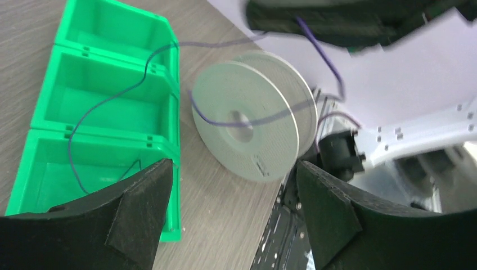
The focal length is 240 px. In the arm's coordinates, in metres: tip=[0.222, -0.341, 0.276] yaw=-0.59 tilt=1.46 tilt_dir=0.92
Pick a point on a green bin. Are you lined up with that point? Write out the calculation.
Green bin: at (50, 112)
Spot straight below the gripper: (150, 236)
Error right in the image ~ -0.153 m
Error up in the image ~ 0.118 m
Image right, in the arm's axes = (cos(yaw), sin(yaw)) = (cos(-0.59), sin(-0.59)) = (0.831, -0.556)
Image up, in the arm's axes = (-sin(yaw), cos(yaw)) = (0.556, 0.831)
Move = error right * image right + error up * image up = -0.153 * (0.831, -0.556) + 0.118 * (0.556, 0.831) = (-0.062, 0.183) m
New position = tip + move = (0.222, -0.341) + (-0.062, 0.183) = (0.160, -0.158) m
Distance to move = sqrt((-0.062)**2 + 0.183**2) = 0.193 m
Lined up (within 0.02 m)? 0.193 >= 0.02, so no
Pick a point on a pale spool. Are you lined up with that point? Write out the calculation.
Pale spool: at (247, 126)
Spot straight below the gripper: (150, 236)
Error right in the image ~ 0.094 m
Error up in the image ~ 0.146 m
Image right, in the arm's axes = (cos(yaw), sin(yaw)) = (cos(-0.59), sin(-0.59)) = (0.831, -0.556)
Image up, in the arm's axes = (-sin(yaw), cos(yaw)) = (0.556, 0.831)
Move = error right * image right + error up * image up = 0.094 * (0.831, -0.556) + 0.146 * (0.556, 0.831) = (0.159, 0.069) m
New position = tip + move = (0.222, -0.341) + (0.159, 0.069) = (0.381, -0.272) m
Distance to move = sqrt(0.159**2 + 0.069**2) = 0.173 m
Lined up (within 0.02 m)? 0.173 >= 0.02, so no
